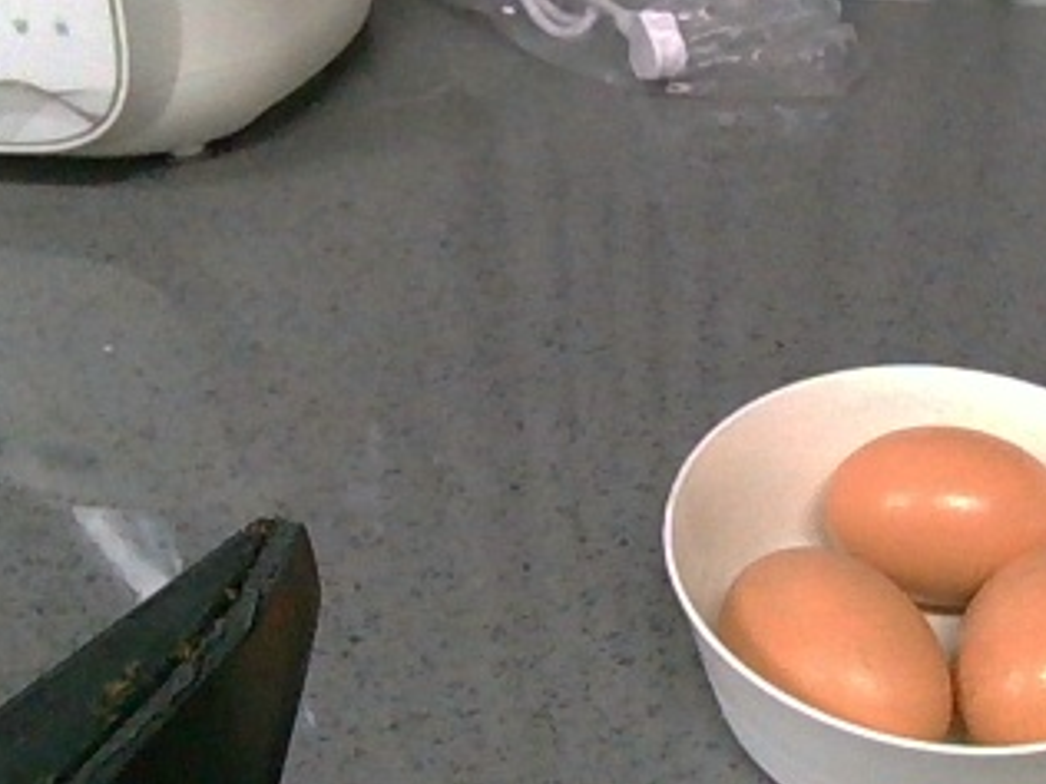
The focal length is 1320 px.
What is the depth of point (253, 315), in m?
0.437
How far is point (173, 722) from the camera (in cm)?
7.8
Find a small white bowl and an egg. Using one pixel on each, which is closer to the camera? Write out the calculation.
Small white bowl: pixel (743, 504), depth ≈ 30.8 cm
Egg: pixel (809, 620), depth ≈ 26.6 cm
Comparison: 26.6 < 30.8
Answer: egg
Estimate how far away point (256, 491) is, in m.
0.359
